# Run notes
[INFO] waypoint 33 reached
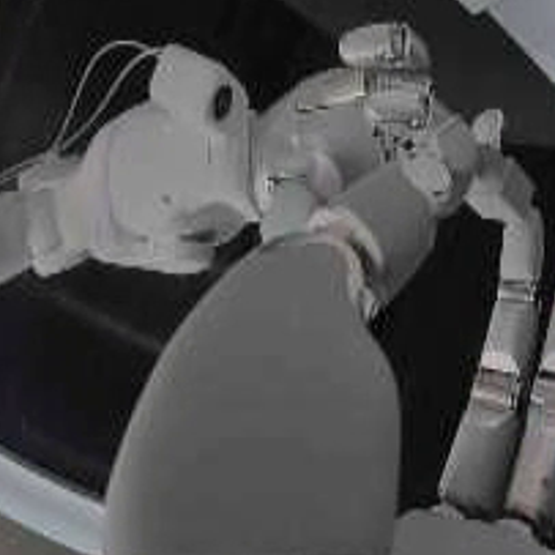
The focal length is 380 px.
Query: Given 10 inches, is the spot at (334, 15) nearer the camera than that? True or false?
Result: False
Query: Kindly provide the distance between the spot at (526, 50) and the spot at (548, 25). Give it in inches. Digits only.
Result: 3.0
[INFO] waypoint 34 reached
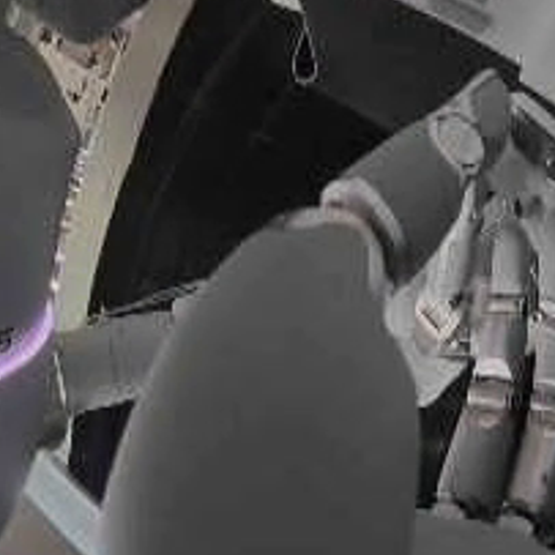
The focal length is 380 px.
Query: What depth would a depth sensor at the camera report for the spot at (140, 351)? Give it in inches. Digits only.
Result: 18.4
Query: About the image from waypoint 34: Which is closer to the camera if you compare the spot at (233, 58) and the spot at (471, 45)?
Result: spot at (471, 45)
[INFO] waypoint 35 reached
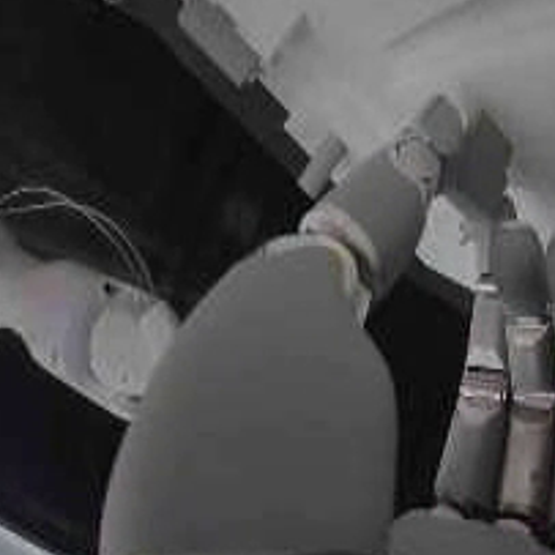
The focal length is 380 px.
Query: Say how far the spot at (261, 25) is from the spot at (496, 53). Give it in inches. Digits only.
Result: 5.8
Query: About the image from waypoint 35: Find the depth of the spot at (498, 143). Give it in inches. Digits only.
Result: 4.2
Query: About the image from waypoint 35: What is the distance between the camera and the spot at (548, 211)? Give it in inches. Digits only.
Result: 4.9
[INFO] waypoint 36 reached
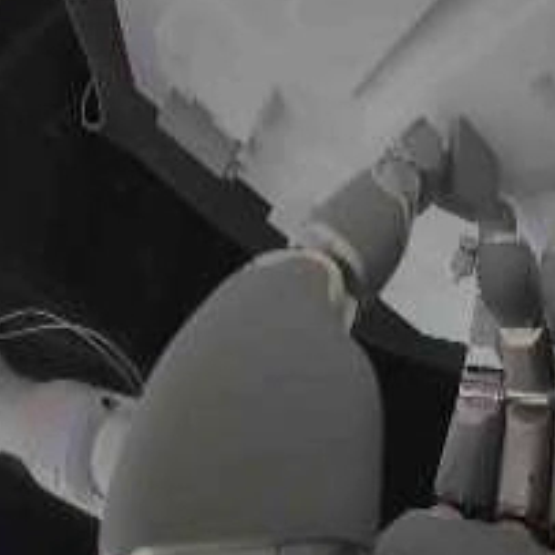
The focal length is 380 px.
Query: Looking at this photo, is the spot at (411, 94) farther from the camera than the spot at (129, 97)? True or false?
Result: False
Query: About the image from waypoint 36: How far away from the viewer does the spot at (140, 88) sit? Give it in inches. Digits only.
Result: 13.5
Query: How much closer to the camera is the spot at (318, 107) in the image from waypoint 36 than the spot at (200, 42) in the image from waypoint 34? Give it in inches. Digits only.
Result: 47.3
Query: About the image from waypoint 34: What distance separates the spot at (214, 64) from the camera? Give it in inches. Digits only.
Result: 53.4
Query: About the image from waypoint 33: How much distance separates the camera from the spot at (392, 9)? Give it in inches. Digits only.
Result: 16.8
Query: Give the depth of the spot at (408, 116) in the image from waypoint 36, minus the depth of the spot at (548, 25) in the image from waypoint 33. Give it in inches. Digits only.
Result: -3.9
